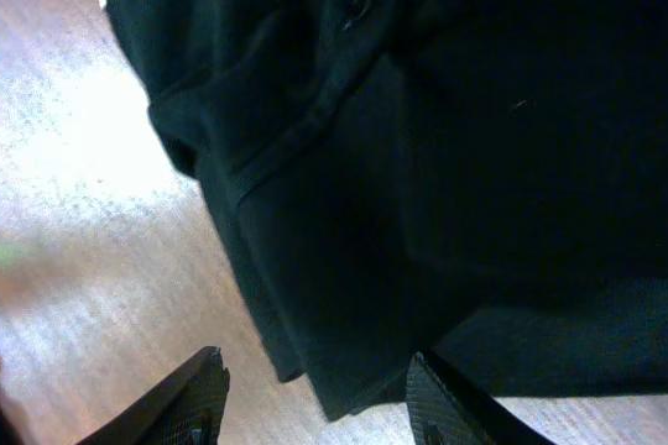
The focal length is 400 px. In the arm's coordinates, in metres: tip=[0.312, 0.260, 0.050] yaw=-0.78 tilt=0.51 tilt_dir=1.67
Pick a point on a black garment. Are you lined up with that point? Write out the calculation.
Black garment: pixel (444, 150)
Going straight down, the gripper lands at: (323, 359)
Offset right in the image ≈ 0.027 m
Offset up in the image ≈ 0.051 m
Image right, in the arm's axes = (cos(yaw), sin(yaw)) = (cos(-0.78), sin(-0.78)) = (0.711, -0.703)
Image up, in the arm's axes = (-sin(yaw), cos(yaw)) = (0.703, 0.711)
Move = offset right × image right + offset up × image up = 0.027 × (0.711, -0.703) + 0.051 × (0.703, 0.711) = (0.055, 0.017) m
New position = tip + move = (0.312, 0.260) + (0.055, 0.017) = (0.367, 0.277) m
Distance to move = √(0.055² + 0.017²) = 0.058 m
Lined up (within 0.02 m)? 0.058 ≥ 0.02, so no
